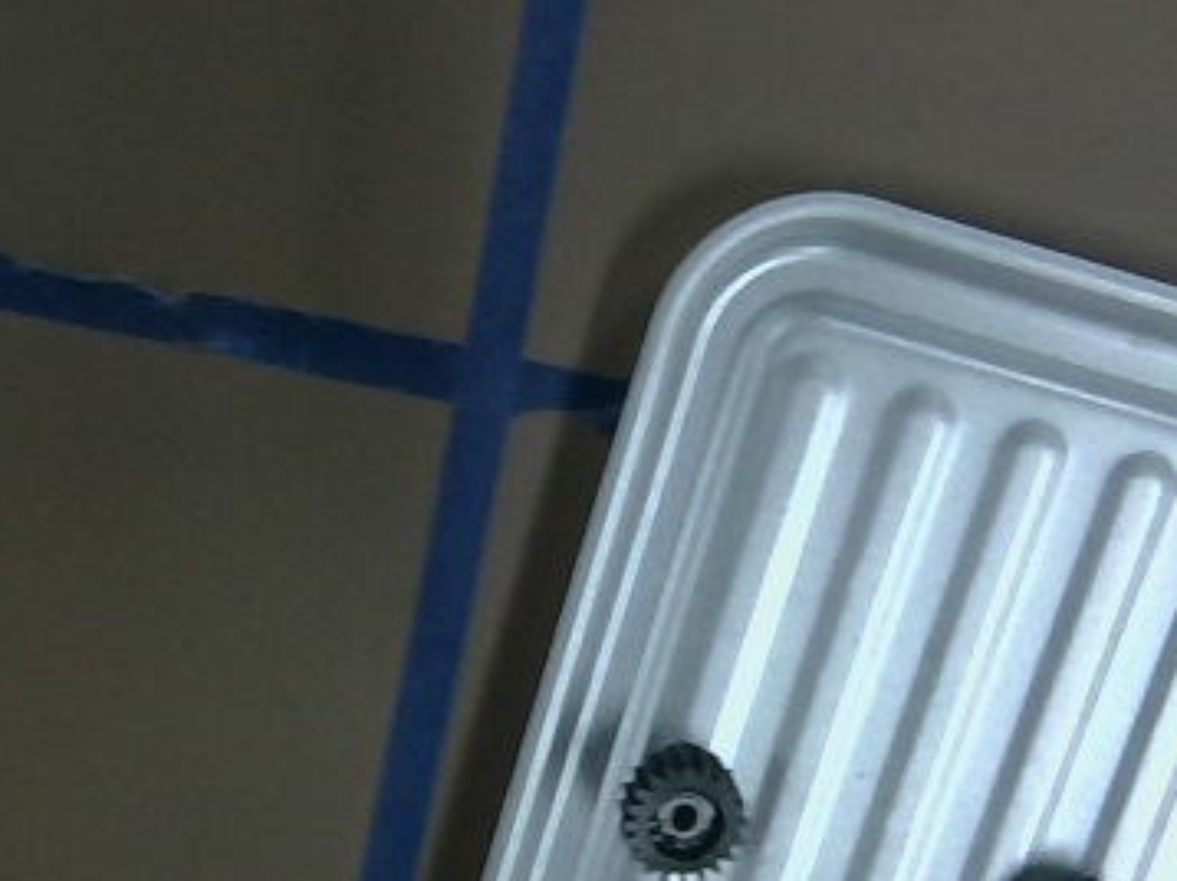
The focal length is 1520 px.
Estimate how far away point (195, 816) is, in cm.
27.2
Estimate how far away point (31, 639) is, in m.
0.266
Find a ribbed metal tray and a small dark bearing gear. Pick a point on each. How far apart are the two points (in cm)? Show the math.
Ribbed metal tray: at (1020, 553), depth ≈ 26.5 cm
Small dark bearing gear: at (685, 816), depth ≈ 26.4 cm
Difference across the image ≈ 7.4 cm
Depth difference = 26.5 − 26.4 = 0.1 cm
Total distance = √(difference across the image² + depth difference²) = √(7.4² + 0.1²) = 7.4 cm
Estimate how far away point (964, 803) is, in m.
0.274
